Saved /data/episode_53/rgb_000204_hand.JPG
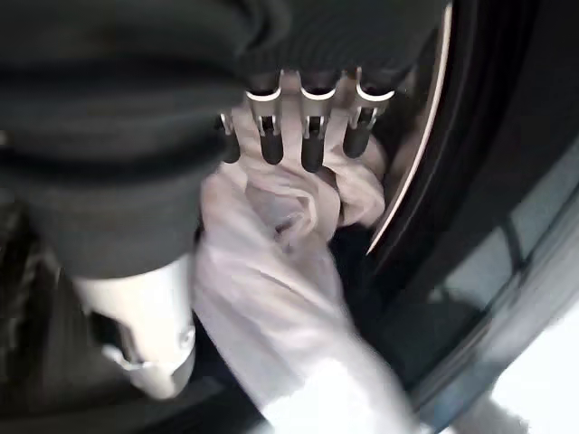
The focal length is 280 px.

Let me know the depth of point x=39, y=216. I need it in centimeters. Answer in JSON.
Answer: {"value_cm": 6.2}
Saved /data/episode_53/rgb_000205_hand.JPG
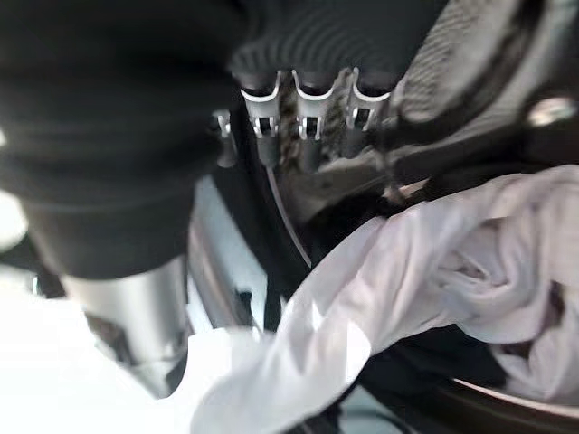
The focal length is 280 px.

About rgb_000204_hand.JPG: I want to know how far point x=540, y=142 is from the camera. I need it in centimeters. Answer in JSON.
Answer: {"value_cm": 14.3}
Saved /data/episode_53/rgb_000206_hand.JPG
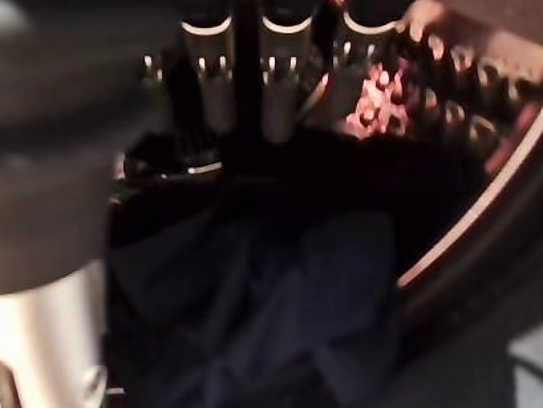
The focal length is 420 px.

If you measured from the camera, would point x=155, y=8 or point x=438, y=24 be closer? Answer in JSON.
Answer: {"value": "point x=155, y=8"}
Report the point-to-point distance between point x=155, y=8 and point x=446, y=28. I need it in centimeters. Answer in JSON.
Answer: {"value_cm": 13.2}
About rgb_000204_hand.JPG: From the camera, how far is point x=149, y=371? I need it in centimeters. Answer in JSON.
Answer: {"value_cm": 10.8}
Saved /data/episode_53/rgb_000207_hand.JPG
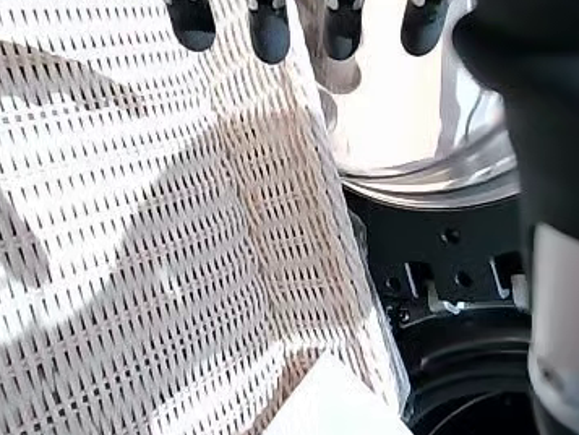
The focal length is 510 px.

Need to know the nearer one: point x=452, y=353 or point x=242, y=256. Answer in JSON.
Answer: {"value": "point x=242, y=256"}
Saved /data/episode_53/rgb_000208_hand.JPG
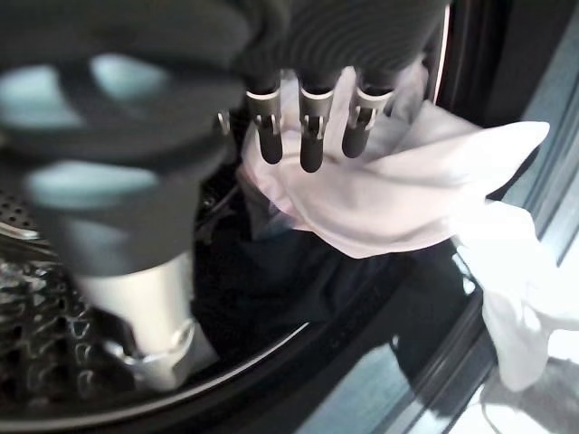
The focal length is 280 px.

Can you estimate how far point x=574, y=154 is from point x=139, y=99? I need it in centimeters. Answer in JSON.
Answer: {"value_cm": 28.3}
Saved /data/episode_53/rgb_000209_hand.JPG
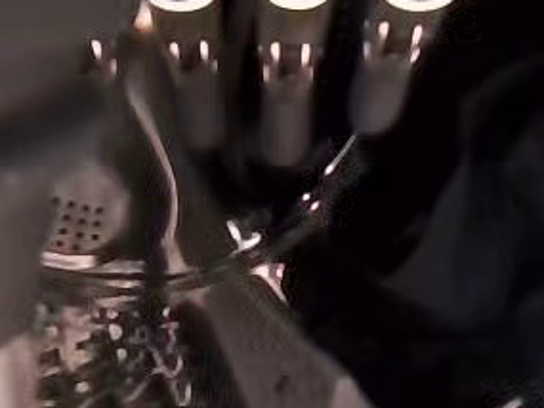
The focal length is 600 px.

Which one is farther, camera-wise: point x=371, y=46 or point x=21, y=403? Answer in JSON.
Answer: {"value": "point x=371, y=46"}
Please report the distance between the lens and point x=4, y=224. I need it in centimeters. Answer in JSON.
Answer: {"value_cm": 6.3}
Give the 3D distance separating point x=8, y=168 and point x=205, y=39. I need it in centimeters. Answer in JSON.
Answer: {"value_cm": 8.4}
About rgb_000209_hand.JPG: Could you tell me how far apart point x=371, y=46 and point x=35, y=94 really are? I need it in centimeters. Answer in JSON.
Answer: {"value_cm": 9.4}
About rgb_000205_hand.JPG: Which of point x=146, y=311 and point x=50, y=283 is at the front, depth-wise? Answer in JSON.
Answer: {"value": "point x=146, y=311"}
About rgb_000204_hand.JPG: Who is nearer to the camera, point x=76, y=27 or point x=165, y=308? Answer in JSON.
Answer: {"value": "point x=76, y=27"}
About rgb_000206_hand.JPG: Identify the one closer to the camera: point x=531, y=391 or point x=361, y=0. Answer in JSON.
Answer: {"value": "point x=361, y=0"}
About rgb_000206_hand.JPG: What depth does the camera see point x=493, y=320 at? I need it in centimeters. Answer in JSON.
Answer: {"value_cm": 16.9}
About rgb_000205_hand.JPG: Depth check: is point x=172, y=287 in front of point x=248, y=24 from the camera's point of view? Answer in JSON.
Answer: {"value": false}
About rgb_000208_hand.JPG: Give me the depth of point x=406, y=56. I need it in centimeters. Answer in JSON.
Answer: {"value_cm": 6.8}
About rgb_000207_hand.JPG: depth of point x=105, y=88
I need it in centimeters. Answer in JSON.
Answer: {"value_cm": 27.1}
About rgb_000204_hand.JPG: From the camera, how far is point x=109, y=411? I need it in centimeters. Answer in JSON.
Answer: {"value_cm": 15.9}
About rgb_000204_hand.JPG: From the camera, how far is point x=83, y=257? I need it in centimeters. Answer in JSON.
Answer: {"value_cm": 7.1}
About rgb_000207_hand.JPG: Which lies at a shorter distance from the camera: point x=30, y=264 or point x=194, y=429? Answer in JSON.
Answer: {"value": "point x=30, y=264"}
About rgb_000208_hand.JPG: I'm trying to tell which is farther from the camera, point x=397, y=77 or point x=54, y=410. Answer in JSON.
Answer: {"value": "point x=54, y=410"}
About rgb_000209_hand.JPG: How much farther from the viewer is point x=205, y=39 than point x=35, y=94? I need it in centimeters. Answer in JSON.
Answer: {"value_cm": 7.6}
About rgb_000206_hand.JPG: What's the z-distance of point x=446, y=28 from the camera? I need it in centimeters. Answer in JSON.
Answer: {"value_cm": 15.9}
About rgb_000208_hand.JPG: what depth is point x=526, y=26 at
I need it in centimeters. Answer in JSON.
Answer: {"value_cm": 17.4}
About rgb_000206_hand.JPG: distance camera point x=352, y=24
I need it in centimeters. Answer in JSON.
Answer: {"value_cm": 10.9}
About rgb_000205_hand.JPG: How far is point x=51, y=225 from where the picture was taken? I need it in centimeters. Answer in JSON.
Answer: {"value_cm": 6.0}
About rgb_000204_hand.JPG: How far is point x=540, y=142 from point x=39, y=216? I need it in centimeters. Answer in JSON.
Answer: {"value_cm": 20.6}
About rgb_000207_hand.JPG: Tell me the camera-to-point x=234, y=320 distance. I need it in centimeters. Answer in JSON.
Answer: {"value_cm": 33.7}
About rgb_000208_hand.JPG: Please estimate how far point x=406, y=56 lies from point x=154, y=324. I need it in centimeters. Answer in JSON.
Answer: {"value_cm": 9.4}
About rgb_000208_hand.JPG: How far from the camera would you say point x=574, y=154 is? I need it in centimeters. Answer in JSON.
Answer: {"value_cm": 20.0}
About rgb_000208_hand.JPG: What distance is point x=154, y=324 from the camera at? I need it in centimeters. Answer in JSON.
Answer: {"value_cm": 7.9}
